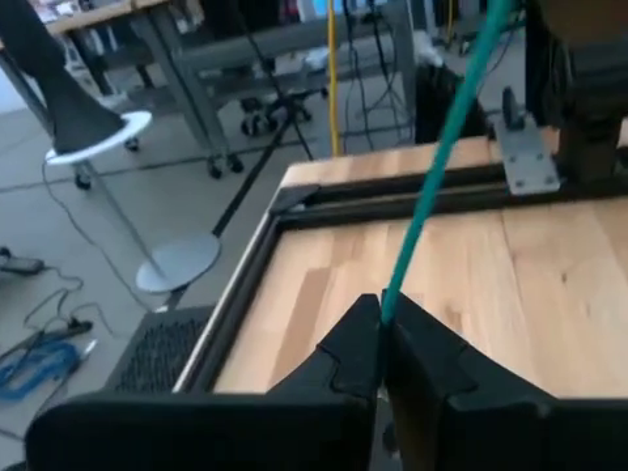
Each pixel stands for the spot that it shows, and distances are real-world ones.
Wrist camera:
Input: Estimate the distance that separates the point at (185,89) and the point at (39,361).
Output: 1.45 m.
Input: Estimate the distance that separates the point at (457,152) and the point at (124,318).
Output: 1.60 m.
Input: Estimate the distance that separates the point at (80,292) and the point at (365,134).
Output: 1.64 m.
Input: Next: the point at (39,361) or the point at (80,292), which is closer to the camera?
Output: The point at (39,361).
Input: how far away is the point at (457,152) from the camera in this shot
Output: 0.57 m.
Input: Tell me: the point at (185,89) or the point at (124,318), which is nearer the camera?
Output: The point at (124,318).
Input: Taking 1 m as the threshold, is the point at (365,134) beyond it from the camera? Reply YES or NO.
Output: YES.
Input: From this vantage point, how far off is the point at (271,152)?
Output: 2.67 m.
